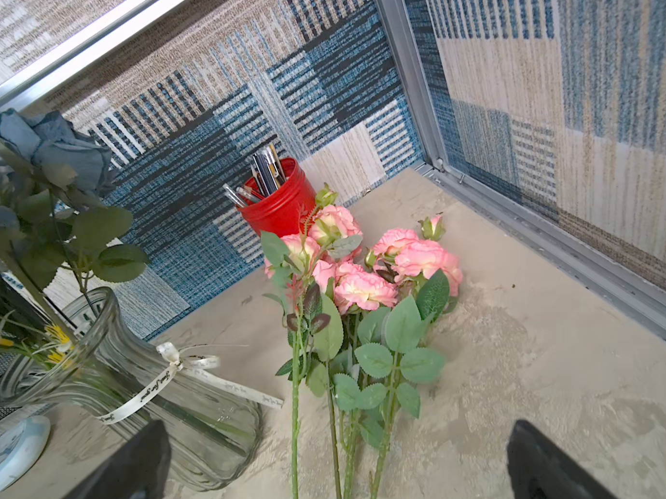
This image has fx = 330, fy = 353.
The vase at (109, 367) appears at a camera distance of 26.4 cm.
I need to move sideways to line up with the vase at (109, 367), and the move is 19.7 cm to the left.
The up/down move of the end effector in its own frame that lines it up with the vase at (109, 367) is 10.3 cm down.
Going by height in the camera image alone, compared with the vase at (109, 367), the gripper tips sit lower.
